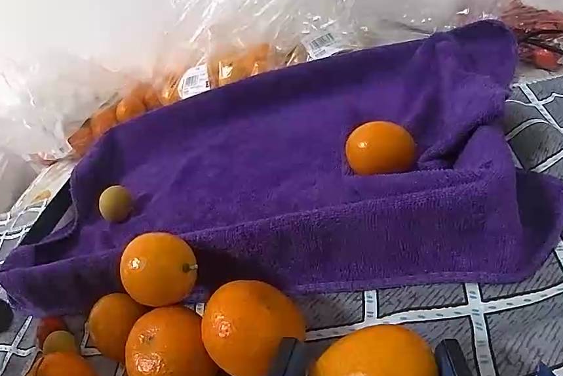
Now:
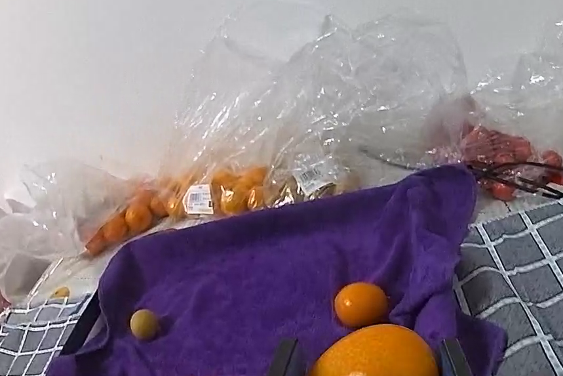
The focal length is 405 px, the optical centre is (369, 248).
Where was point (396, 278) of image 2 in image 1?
[425, 130]
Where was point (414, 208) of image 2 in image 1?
[446, 56]
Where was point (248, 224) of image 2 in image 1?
[246, 91]
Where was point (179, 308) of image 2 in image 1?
[159, 185]
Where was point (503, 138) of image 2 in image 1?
[543, 9]
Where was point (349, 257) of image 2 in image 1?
[365, 116]
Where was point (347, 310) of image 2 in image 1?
[362, 154]
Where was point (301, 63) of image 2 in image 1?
out of view
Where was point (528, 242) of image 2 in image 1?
out of view
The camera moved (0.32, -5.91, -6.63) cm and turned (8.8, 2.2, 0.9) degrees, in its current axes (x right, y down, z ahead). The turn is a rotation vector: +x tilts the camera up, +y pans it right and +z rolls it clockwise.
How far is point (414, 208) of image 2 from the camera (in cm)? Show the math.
In image 1: (446, 56)
Lens distortion: too large to triangulate
Estimated depth: about 34.2 cm
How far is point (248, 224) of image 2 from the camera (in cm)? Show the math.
In image 1: (246, 91)
Lens distortion: too large to triangulate
Estimated depth: about 39.5 cm
